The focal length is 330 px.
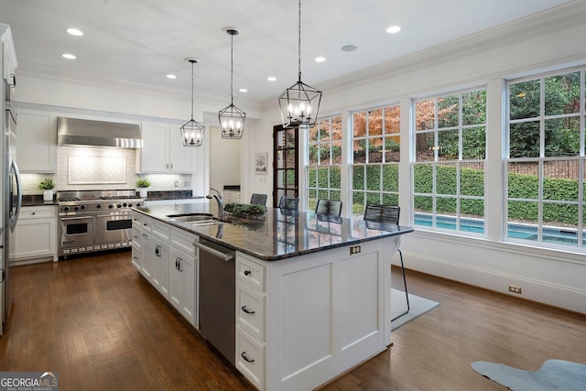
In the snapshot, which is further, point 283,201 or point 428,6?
point 283,201

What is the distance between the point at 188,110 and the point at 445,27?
15.5 ft

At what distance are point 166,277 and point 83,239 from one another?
2946 mm

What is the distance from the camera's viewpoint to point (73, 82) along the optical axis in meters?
5.26

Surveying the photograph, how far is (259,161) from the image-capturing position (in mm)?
7520

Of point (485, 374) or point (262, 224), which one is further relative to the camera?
point (262, 224)

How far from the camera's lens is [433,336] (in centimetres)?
270

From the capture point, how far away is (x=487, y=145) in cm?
385

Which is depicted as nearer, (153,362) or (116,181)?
(153,362)

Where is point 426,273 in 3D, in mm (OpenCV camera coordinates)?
(1817, 1061, 4438)

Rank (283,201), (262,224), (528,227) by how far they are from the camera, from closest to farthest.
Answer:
1. (262,224)
2. (528,227)
3. (283,201)

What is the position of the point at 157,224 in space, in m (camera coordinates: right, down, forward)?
(-1.45, 0.31, 3.47)

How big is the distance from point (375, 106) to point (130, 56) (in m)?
3.63

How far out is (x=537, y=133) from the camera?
3.55 m

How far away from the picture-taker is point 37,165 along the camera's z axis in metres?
5.05

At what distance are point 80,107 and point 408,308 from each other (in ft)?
18.7

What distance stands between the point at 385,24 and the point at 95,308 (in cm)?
420

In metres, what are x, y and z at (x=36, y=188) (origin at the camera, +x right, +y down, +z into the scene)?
(-4.14, -0.12, 5.25)

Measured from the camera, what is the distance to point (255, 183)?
7648mm

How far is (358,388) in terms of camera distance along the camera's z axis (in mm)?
2035

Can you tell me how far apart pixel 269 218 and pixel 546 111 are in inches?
125

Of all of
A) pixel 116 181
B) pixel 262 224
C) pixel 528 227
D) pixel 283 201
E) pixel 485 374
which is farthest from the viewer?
pixel 116 181

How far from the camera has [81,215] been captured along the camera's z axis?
5180mm
